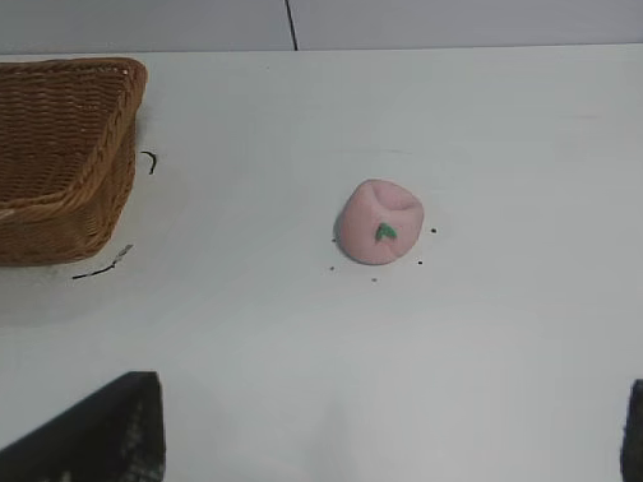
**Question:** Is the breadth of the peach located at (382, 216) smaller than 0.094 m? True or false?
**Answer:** True

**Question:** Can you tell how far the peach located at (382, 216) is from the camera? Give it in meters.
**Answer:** 0.462 m

